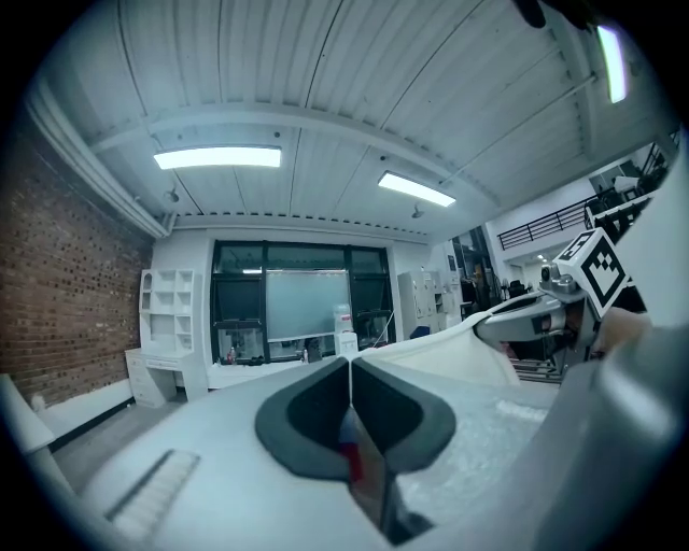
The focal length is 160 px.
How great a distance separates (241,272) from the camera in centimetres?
256.0

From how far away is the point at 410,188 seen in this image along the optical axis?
1.62m

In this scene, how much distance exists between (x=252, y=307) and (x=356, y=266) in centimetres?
217.1

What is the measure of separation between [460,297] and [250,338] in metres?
5.03

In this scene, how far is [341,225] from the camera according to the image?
2.99m

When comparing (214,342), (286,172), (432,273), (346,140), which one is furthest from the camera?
(432,273)

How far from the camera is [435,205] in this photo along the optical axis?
2.48 meters

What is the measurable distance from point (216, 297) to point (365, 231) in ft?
9.79

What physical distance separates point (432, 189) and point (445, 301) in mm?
2372

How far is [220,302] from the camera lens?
2.35 metres

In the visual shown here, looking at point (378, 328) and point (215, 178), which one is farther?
point (378, 328)

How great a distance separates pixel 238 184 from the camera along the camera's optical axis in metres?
1.69

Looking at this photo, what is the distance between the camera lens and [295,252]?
3.04 meters

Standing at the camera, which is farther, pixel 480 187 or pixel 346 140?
pixel 480 187

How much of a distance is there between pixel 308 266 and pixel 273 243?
790mm

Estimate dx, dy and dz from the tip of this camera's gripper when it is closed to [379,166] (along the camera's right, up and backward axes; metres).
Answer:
(0.389, 1.391, -1.582)

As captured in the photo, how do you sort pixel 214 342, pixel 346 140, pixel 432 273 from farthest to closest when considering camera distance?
1. pixel 432 273
2. pixel 214 342
3. pixel 346 140

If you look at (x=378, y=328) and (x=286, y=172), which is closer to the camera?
(x=286, y=172)

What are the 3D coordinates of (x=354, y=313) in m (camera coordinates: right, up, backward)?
(0.168, -0.702, -3.131)

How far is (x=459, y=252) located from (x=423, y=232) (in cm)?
206.7

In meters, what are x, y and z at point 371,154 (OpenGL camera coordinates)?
(0.283, 1.359, -1.515)

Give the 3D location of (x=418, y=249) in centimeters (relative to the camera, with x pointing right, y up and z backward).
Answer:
(173.0, 69.6, -367.5)

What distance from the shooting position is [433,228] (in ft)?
11.30

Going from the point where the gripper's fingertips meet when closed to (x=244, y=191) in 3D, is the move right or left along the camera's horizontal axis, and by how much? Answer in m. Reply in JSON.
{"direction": "left", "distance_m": 1.375}

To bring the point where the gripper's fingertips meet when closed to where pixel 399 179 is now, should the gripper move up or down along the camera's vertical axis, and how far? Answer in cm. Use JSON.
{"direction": "up", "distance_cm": 107.2}

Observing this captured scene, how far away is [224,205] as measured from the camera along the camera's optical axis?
200.3 cm

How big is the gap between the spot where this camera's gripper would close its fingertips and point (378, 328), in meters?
3.41
